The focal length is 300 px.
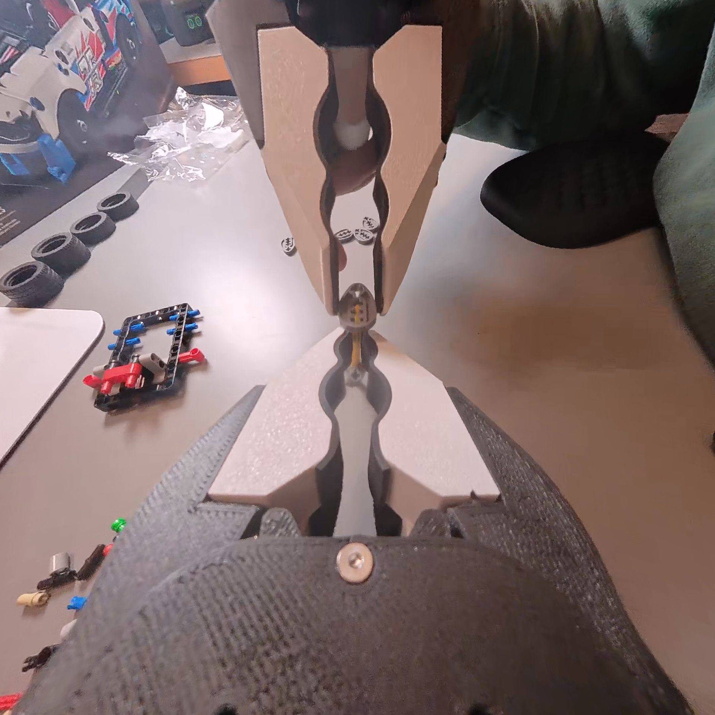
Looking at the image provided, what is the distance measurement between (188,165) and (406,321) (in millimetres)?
396

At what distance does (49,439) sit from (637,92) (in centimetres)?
50.1

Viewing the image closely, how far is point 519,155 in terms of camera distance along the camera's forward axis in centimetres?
32.2

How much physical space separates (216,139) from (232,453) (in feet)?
1.745

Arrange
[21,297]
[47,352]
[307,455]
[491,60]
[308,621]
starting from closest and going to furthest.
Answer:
[308,621], [307,455], [491,60], [47,352], [21,297]

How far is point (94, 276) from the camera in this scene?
31.0 centimetres

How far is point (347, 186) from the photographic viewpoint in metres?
0.175

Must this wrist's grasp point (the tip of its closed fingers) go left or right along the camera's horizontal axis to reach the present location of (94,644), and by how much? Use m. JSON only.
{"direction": "left", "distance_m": 0.039}

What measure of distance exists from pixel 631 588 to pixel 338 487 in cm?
13.5

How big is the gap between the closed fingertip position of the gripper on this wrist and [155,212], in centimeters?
37.0

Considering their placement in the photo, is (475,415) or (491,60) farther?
(491,60)

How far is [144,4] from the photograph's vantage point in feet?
1.899

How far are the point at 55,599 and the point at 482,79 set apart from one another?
385mm

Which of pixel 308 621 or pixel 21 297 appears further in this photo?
pixel 21 297

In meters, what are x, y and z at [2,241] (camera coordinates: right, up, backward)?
(-0.440, 0.143, -0.371)

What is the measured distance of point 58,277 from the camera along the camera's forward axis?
0.992ft

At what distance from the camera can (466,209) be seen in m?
0.290

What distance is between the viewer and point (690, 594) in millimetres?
124

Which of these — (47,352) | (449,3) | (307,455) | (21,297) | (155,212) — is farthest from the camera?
(155,212)

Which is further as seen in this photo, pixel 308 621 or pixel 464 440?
pixel 464 440

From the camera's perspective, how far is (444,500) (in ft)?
0.209

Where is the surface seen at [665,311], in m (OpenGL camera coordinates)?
(0.205, 0.031, -0.200)

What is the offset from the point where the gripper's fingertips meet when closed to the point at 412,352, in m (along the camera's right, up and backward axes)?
(0.038, -0.011, -0.056)

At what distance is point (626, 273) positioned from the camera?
222 mm

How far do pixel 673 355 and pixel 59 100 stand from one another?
689mm

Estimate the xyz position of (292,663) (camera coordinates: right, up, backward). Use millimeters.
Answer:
(-9, -41, -40)

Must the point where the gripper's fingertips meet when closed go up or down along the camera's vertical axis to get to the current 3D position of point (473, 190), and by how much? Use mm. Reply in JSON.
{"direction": "up", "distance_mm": 157}
